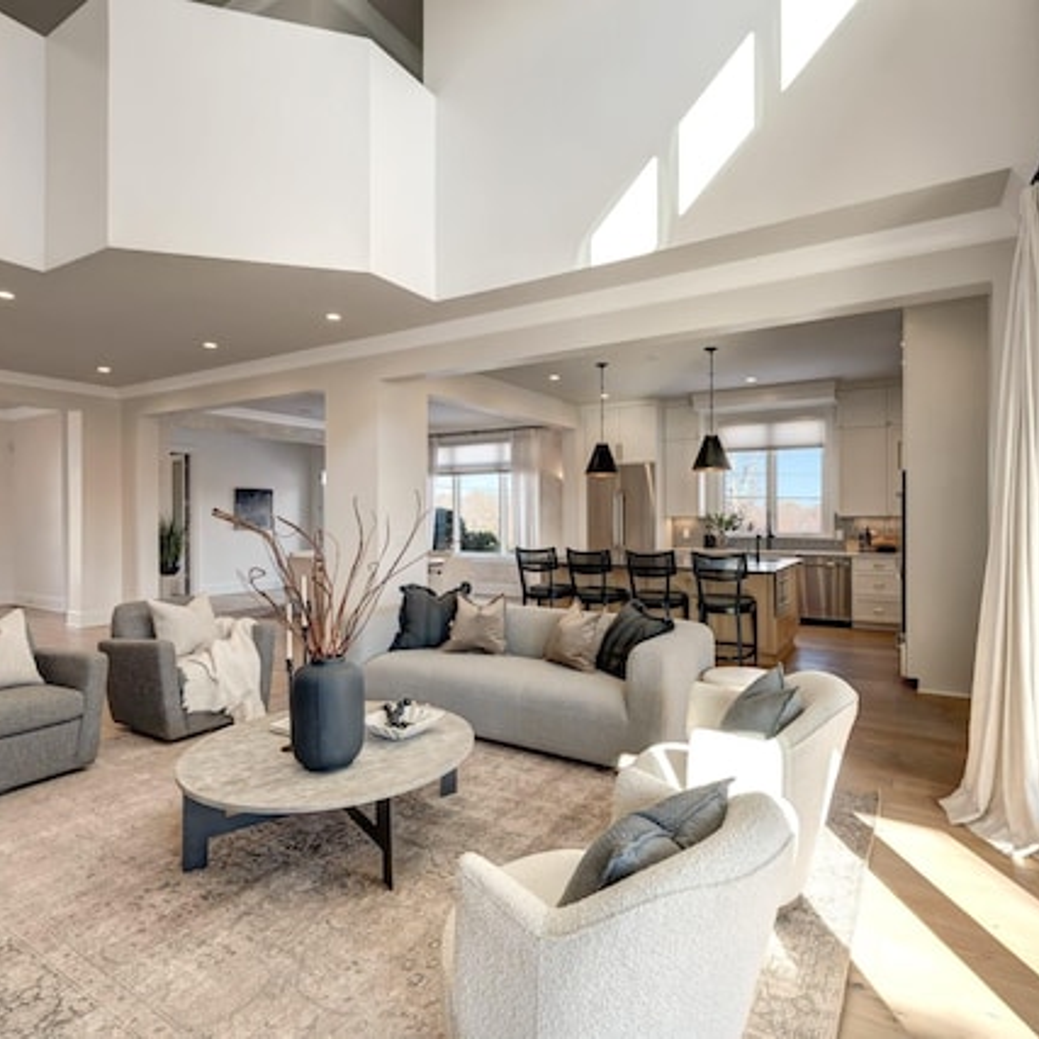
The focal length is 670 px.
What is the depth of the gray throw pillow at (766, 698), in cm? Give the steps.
Edges: (720, 729), (783, 669)
Real span ≈ 30.0 cm
Span in pixels = √((783 - 720)² + (729 - 669)²) = 87 px
Depth = focal length · real span / span in pixels = 670 · 30.0 / 87 = 231.0 cm
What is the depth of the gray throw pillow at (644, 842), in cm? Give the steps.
Edges: (557, 904), (731, 781)
Real span ≈ 43.5 cm
Span in pixels = √((731 - 557)² + (904 - 781)²) = 213 px
Depth = focal length · real span / span in pixels = 670 · 43.5 / 213 = 136.8 cm
